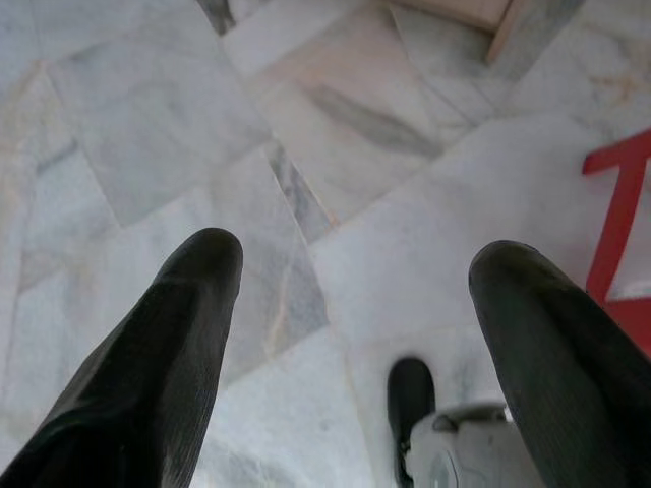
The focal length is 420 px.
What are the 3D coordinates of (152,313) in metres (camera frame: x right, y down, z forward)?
(-0.028, 0.011, 0.066)

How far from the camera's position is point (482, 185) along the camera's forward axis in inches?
27.47

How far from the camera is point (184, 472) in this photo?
6.9 centimetres

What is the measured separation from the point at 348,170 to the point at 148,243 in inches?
14.82

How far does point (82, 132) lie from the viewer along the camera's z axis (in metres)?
0.795

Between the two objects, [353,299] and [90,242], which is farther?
[90,242]

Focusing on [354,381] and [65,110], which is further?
[65,110]

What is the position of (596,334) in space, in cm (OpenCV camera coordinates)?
(4.2, 1.4, 6.5)

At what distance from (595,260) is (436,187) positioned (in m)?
0.258

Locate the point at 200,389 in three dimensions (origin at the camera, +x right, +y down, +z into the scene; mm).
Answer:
(-22, 25, 72)

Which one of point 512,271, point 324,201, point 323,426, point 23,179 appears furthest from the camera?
point 23,179

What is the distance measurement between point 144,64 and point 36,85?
22.8cm

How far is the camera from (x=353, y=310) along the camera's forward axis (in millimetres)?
672

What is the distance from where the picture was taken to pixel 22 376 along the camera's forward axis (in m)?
0.713

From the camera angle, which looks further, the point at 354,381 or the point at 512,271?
the point at 354,381

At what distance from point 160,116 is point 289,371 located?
53.1 centimetres

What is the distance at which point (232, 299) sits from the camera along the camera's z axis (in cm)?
10.0

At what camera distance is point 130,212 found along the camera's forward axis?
745 mm

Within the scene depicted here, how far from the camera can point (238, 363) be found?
67.3cm

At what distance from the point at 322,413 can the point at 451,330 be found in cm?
23.9

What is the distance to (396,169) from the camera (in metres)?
0.714

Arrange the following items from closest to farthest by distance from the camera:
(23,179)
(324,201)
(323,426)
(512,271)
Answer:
(512,271)
(323,426)
(324,201)
(23,179)

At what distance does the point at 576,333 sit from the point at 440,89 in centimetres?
74.9
